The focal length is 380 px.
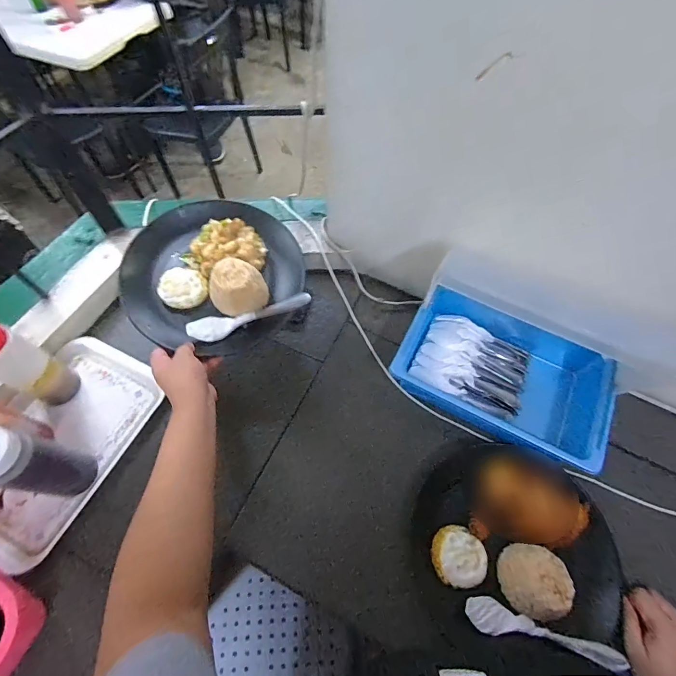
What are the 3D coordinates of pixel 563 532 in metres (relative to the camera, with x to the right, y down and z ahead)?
(0.305, 0.263, 0.510)

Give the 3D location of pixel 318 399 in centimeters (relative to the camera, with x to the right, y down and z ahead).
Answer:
(-3.3, 10.3, 62.8)

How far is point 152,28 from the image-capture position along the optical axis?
1951 millimetres

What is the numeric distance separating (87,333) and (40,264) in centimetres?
15.7

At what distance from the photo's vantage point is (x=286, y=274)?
1.985 feet

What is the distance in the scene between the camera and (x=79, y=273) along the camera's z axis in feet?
2.228

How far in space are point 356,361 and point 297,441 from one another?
0.166 meters

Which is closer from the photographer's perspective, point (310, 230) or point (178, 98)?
point (310, 230)

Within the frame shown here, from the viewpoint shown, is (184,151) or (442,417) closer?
(442,417)

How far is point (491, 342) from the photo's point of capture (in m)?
0.662

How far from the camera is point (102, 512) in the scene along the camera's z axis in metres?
0.544

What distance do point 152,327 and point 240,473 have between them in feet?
0.821

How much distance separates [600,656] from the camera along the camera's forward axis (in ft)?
1.465

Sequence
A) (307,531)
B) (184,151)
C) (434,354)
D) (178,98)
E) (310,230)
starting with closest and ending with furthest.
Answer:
1. (307,531)
2. (434,354)
3. (310,230)
4. (178,98)
5. (184,151)

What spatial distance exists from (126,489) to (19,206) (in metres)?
2.302

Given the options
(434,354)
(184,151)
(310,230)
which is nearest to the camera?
(434,354)

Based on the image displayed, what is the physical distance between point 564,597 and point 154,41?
274.6 cm

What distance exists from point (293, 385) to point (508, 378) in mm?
361

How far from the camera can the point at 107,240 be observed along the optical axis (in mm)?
723

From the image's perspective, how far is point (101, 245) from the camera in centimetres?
71.0

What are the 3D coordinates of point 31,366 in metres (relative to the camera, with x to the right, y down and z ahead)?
(-0.451, 0.042, 0.552)

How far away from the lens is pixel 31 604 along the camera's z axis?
0.463 meters

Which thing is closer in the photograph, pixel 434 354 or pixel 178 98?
pixel 434 354
